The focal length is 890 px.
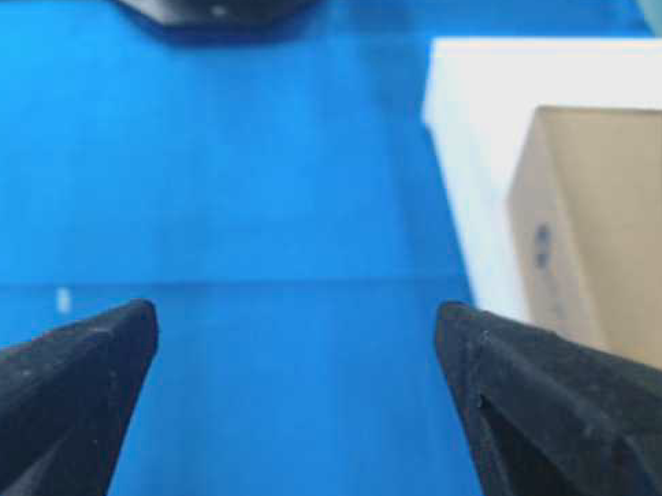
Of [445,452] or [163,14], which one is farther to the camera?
[163,14]

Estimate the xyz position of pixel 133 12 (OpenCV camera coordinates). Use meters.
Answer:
(-0.161, -0.192, 0.728)

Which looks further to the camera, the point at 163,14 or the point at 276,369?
the point at 163,14

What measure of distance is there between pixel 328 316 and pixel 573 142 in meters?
0.172

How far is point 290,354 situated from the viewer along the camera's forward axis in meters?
0.517

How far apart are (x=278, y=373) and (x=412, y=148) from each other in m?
0.218

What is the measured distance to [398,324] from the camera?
537mm

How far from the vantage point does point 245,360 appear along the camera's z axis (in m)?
0.511

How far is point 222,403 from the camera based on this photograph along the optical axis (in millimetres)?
490

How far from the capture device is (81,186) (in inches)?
23.46

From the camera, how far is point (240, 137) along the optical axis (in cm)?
64.1

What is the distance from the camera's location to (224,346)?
0.517 metres

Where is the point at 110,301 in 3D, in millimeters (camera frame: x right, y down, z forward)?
(-134, 32, 533)

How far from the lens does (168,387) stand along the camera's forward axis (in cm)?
49.5

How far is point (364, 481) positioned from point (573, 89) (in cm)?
30.5

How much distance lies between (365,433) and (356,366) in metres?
0.044

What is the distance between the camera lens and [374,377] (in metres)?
0.510

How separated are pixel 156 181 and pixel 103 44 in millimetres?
162

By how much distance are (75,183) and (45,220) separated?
3.8 cm

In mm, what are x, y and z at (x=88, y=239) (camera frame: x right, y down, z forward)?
(-156, -5, 565)
